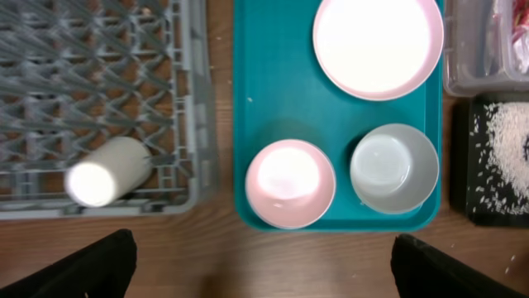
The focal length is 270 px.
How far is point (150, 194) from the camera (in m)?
0.39
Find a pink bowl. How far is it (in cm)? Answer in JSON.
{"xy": [289, 209], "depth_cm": 38.1}
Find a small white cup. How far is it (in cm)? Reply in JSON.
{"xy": [112, 170], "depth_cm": 30.2}
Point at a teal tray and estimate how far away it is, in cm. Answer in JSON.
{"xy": [291, 104], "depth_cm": 40.2}
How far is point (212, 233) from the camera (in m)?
0.41
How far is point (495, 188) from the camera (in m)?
0.40
